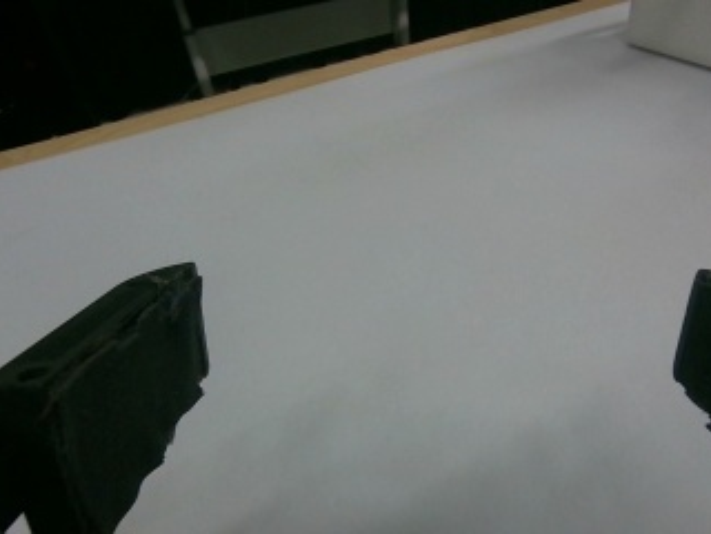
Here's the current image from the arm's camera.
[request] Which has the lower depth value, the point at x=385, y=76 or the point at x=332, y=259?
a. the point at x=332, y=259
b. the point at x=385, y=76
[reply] a
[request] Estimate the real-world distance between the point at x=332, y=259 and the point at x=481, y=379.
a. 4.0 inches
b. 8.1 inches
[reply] a
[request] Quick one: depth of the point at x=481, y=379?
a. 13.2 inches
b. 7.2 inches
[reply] b
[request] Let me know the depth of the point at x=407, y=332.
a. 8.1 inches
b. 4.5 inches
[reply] a
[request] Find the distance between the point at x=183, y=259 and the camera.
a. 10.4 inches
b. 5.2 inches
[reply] a
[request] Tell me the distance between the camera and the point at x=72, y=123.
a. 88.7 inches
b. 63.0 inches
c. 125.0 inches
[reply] b
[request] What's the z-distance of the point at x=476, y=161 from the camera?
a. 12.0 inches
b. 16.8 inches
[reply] a
